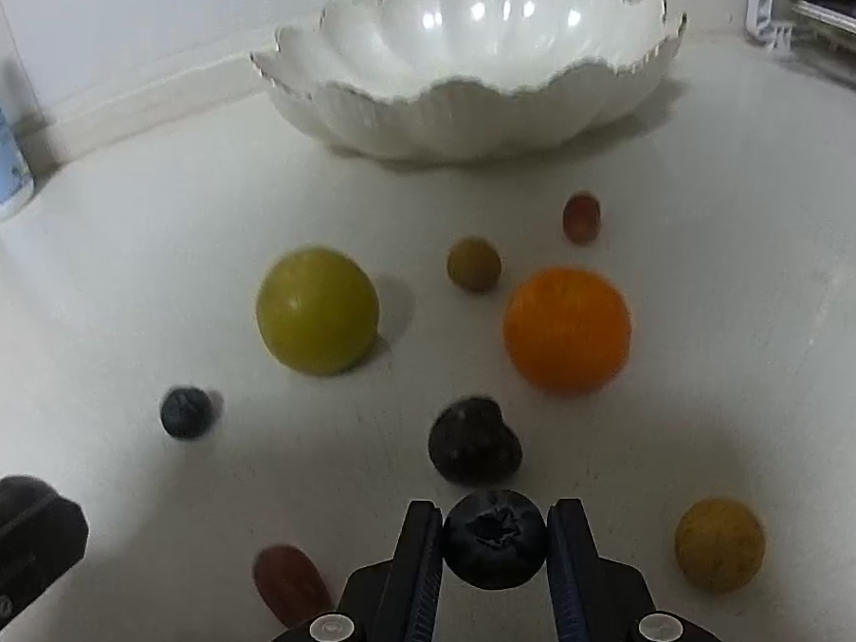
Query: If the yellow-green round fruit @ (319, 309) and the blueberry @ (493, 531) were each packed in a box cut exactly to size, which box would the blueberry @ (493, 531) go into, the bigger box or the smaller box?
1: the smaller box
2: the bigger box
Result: 1
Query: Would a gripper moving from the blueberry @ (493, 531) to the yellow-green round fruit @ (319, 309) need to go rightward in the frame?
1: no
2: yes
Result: 1
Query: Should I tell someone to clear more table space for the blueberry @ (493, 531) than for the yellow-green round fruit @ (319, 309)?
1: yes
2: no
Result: 2
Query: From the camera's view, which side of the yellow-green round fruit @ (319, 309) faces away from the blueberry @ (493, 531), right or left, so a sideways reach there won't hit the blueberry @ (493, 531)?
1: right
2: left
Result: 2
